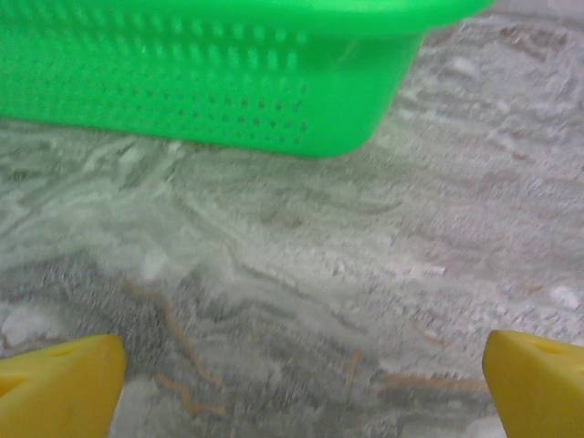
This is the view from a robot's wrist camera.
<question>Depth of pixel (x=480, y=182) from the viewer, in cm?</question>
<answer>18.5 centimetres.</answer>
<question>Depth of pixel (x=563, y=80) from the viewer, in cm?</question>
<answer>23.7 centimetres.</answer>
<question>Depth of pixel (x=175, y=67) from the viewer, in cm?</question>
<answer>15.2 centimetres.</answer>
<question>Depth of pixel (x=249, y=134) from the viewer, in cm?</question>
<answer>18.1 centimetres.</answer>
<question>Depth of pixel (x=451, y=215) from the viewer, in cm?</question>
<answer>17.3 centimetres.</answer>
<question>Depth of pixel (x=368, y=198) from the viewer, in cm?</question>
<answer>18.0 centimetres.</answer>
